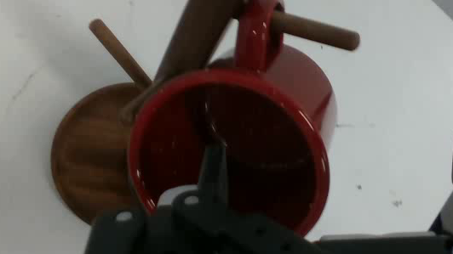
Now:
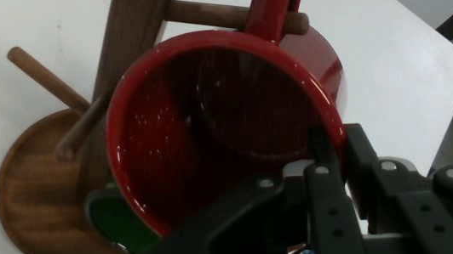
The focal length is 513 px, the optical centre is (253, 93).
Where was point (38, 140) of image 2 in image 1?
[96, 105]
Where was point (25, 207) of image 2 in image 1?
[78, 164]
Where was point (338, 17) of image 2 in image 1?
[386, 26]
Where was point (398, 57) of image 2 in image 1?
[439, 73]
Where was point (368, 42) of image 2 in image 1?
[412, 54]
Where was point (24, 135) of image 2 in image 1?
[84, 99]
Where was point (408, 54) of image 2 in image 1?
[450, 71]
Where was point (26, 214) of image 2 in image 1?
[78, 170]
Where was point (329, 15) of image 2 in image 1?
[378, 23]
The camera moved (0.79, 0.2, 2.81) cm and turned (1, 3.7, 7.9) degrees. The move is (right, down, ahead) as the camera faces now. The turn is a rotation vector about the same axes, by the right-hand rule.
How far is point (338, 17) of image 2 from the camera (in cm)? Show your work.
Match in image 1: (386, 26)
Lens distortion: small
Corrected for the turn = (386, 26) rotated by (-1, -3.7, -7.9) degrees = (341, 21)
Parallax in y = 21 - 17 = 4 px, too small to triangulate
Depth ≈ 63.3 cm
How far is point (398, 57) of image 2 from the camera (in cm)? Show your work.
Match in image 1: (439, 73)
Lens distortion: small
Corrected for the turn = (439, 73) rotated by (-1, -3.7, -7.9) degrees = (399, 60)
Parallax in y = 60 - 57 = 3 px, too small to triangulate
Depth ≈ 63.8 cm
